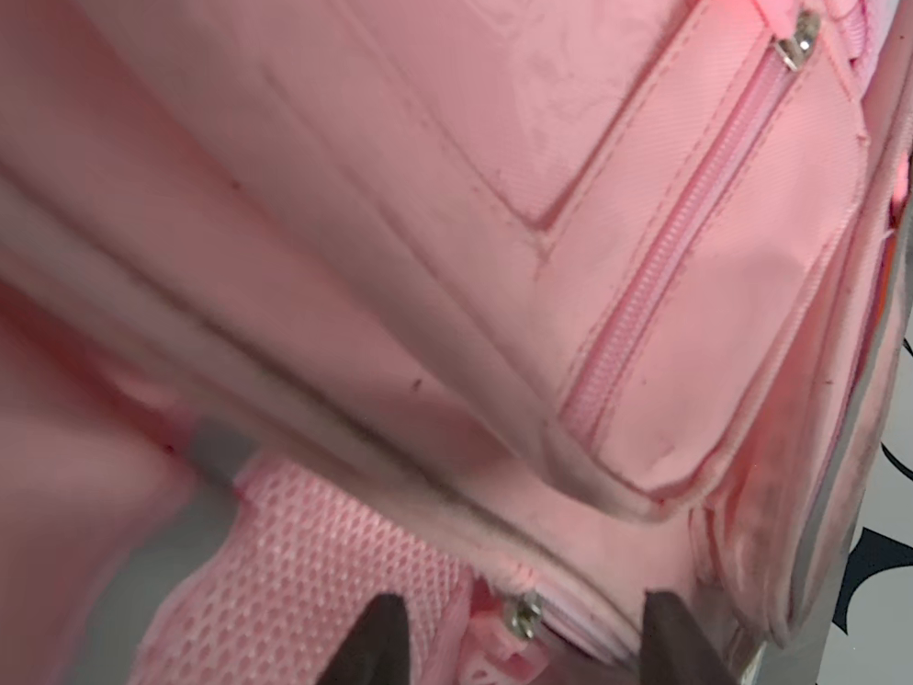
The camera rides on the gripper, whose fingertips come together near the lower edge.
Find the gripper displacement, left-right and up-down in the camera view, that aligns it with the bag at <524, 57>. 0.2 cm to the right and 7.5 cm up to line up with the bag at <524, 57>.
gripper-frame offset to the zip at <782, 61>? Estimate: 5.9 cm to the right, 6.8 cm up and 7.7 cm forward.
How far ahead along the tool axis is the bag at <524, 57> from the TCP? Around 3.3 cm forward.
